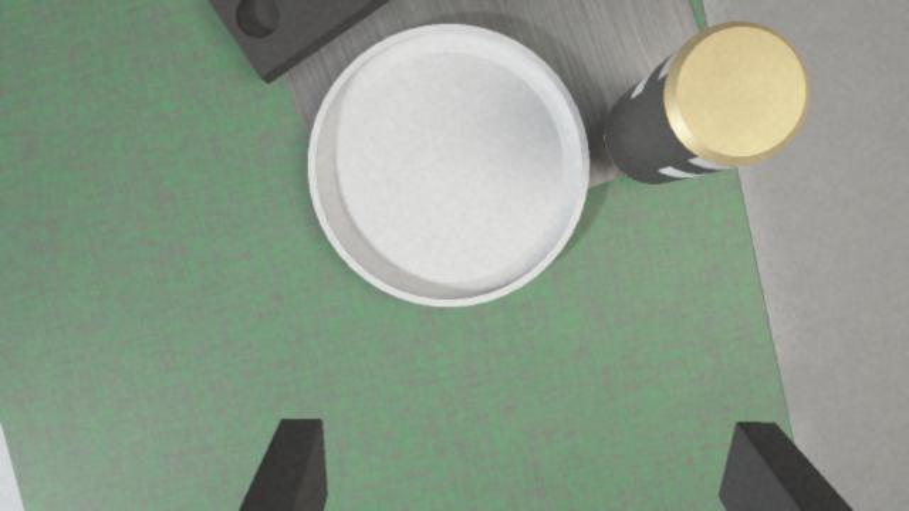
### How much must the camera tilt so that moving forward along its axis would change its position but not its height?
~87°

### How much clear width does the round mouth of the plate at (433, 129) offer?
~6.7 in

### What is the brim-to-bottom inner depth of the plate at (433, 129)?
~0.4 in

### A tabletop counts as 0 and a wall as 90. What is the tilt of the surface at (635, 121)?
~90°

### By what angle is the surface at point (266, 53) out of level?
~0°

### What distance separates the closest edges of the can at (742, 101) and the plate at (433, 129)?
~0.5 in

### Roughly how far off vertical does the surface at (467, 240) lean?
~90°

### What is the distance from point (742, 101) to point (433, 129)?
~7.4 in

